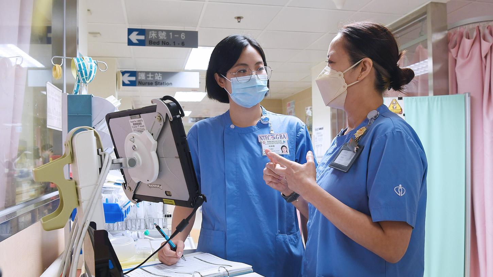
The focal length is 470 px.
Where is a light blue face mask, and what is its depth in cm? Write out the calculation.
Position in the image: (247, 90)
Edges: (224, 89), (268, 91)
Apparent size = sqrt((268 - 224)^2 + (91 - 89)^2) = 44 px
True size: about 13.4 cm
Distance = focal length * true size / apparent size = 470 * 13.4 / 44 = 143.1 cm
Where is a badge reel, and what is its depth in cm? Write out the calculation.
Position in the image: (352, 147)
Edges: (337, 169), (376, 110)
Apparent size = sqrt((376 - 337)^2 + (169 - 110)^2) = 71 px
True size: about 16.8 cm
Distance = focal length * true size / apparent size = 470 * 16.8 / 71 = 111.2 cm
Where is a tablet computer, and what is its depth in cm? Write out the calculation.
Position in the image: (167, 152)
Edges: (140, 108), (180, 205)
Apparent size = sqrt((180 - 140)^2 + (205 - 108)^2) = 105 px
True size: about 21.0 cm
Distance = focal length * true size / apparent size = 470 * 21.0 / 105 = 94.0 cm
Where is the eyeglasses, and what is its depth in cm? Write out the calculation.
Position in the image: (248, 73)
Edges: (227, 72), (271, 72)
Apparent size = 271 - 227 = 44 px
True size: about 13.9 cm
Distance = focal length * true size / apparent size = 470 * 13.9 / 44 = 148.5 cm
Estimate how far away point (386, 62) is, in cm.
116.1
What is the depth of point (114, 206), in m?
1.573
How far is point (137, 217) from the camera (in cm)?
184.6
